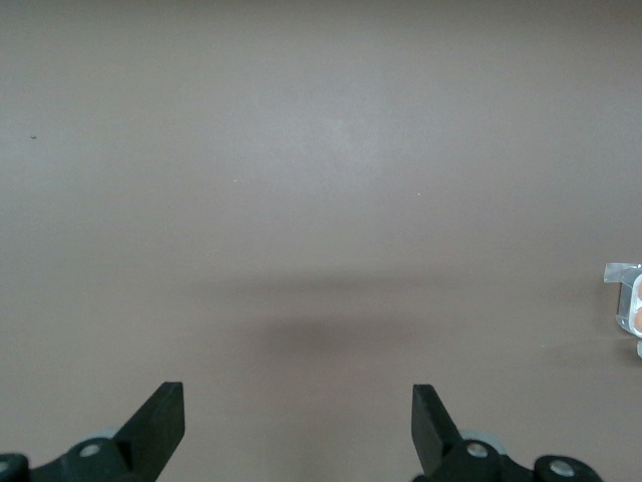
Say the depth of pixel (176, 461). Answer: Somewhere near 0.651 metres.
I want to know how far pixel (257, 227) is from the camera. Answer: That's 0.595 metres.
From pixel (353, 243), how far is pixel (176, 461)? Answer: roughly 0.474 metres
